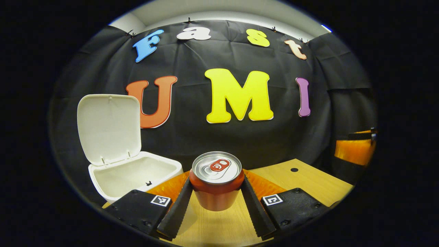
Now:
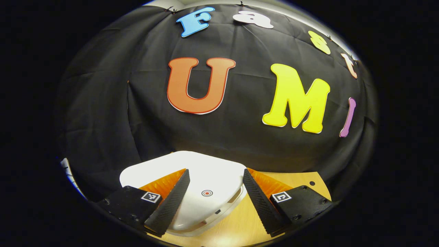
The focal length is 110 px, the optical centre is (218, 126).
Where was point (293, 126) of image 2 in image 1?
[239, 118]
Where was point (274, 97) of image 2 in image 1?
[212, 98]
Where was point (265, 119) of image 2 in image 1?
[209, 118]
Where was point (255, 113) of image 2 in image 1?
[200, 115]
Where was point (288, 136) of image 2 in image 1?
[238, 129]
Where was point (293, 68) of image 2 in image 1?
[225, 69]
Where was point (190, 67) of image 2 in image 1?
[142, 89]
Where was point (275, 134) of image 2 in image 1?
[225, 130]
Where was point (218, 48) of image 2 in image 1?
[163, 68]
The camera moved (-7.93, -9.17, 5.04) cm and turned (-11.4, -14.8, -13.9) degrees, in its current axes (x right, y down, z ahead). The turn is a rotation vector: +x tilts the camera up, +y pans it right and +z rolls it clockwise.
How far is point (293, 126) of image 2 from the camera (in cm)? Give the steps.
Match in image 1: (239, 118)
Lens distortion: too large to triangulate
Depth ~ 38.7 cm
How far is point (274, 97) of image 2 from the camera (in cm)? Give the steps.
Match in image 1: (212, 98)
Lens distortion: too large to triangulate
Depth ~ 37.1 cm
